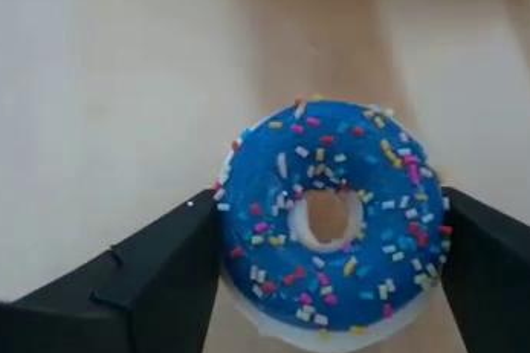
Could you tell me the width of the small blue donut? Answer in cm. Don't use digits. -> four centimetres
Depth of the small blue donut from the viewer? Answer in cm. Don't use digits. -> ten centimetres
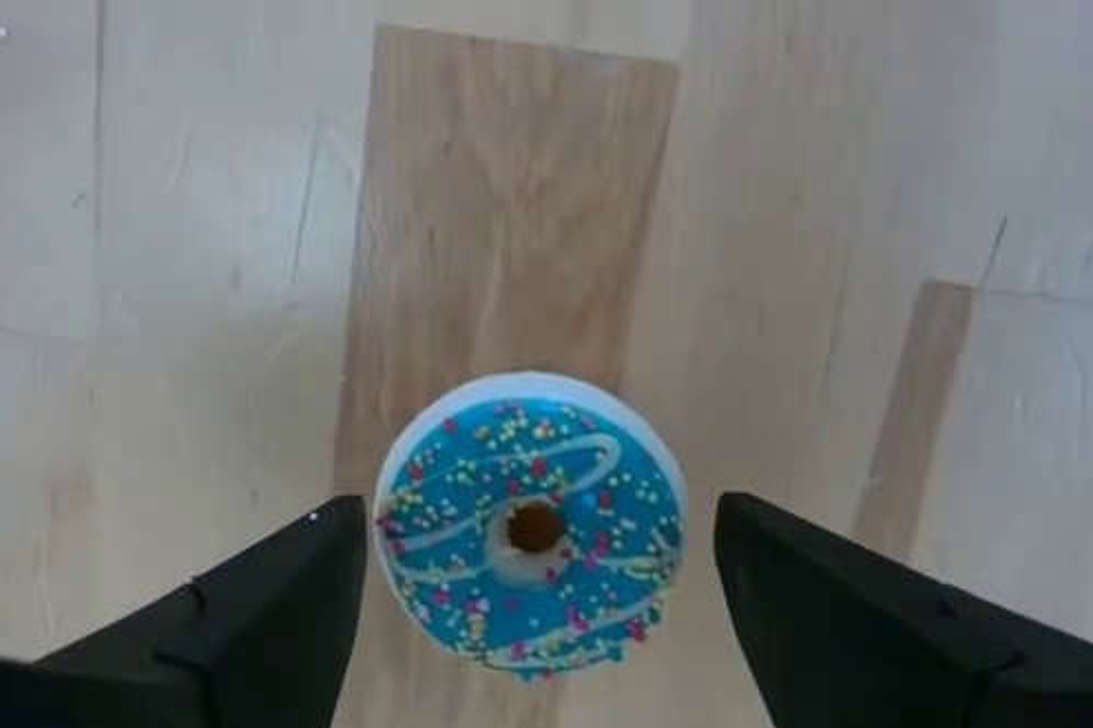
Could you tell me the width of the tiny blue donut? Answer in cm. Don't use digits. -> five centimetres
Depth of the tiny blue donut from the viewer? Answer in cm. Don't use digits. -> ten centimetres
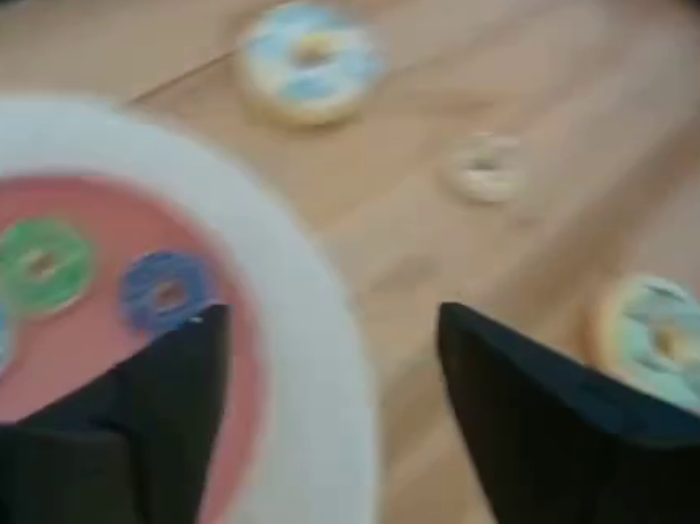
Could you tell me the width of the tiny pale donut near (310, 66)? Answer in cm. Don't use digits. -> eight centimetres
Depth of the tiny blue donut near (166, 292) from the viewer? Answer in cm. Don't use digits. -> twenty-six centimetres
